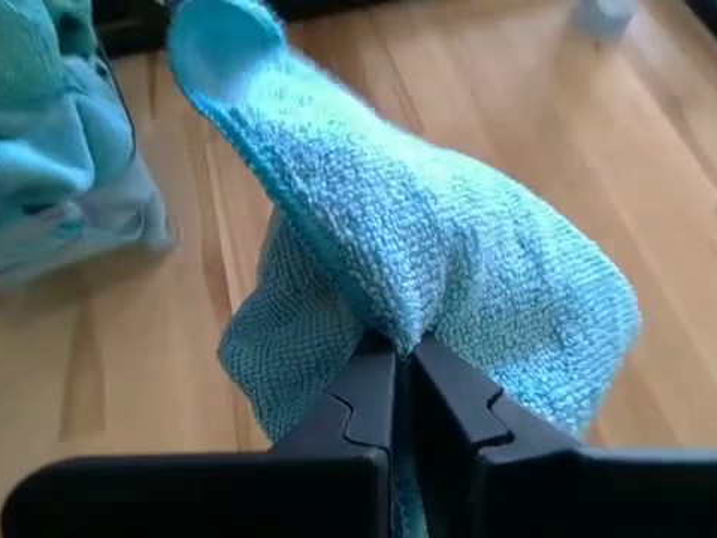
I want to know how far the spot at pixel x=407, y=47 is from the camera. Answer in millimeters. 470 mm
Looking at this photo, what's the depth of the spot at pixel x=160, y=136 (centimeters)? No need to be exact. 43 cm
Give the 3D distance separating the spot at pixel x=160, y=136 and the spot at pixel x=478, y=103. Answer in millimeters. 285 mm
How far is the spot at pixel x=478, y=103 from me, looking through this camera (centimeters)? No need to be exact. 44 cm
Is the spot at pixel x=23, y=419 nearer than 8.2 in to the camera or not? No
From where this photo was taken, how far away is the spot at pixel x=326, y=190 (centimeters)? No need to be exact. 10 cm
